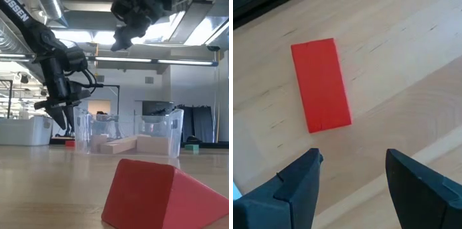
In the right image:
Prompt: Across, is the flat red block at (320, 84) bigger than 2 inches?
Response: nope

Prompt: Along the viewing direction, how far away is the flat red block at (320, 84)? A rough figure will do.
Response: around 6 inches

